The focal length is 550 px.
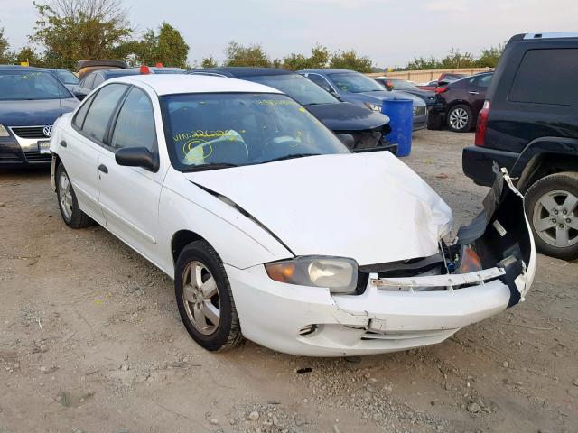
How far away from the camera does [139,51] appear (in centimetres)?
3475

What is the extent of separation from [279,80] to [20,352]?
638 cm

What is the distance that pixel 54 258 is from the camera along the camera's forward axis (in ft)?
15.4

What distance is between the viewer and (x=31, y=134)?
24.2 ft

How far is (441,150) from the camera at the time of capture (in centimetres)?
1063

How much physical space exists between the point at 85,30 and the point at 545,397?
3455cm

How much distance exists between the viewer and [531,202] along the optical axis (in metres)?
4.77

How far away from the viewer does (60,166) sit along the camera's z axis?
212 inches

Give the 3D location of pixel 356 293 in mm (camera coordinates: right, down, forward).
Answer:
(323, 371, 2629)

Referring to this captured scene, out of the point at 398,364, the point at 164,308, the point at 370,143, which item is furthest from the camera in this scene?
the point at 370,143

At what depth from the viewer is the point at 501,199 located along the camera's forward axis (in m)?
3.22

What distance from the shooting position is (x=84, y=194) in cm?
473

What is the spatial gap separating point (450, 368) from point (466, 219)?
304 cm

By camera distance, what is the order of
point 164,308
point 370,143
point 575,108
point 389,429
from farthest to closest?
1. point 370,143
2. point 575,108
3. point 164,308
4. point 389,429

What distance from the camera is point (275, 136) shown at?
396 centimetres

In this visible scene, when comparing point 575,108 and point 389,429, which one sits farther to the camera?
point 575,108

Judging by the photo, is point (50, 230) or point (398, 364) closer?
point (398, 364)

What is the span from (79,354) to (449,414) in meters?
2.07

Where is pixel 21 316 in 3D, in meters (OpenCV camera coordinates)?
(-1.78, 0.66, 3.63)

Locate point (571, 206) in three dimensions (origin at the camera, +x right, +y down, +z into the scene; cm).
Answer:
(234, -9, 454)

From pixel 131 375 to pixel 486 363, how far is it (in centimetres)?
198

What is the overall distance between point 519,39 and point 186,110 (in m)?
3.12

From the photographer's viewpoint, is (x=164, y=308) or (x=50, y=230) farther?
(x=50, y=230)
